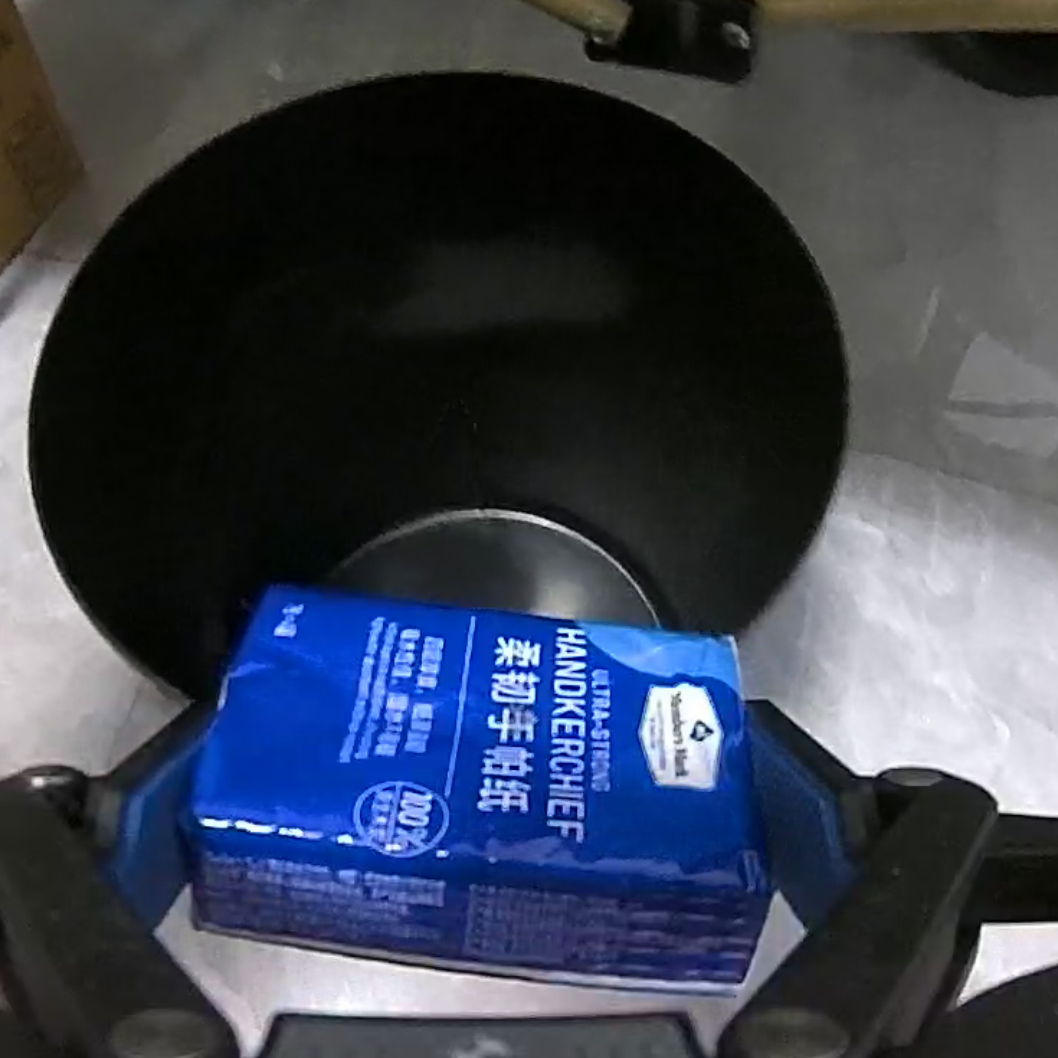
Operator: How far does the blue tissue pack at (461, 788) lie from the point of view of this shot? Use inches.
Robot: I'd say 4 in.
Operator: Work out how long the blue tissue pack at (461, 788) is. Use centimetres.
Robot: 6 cm.
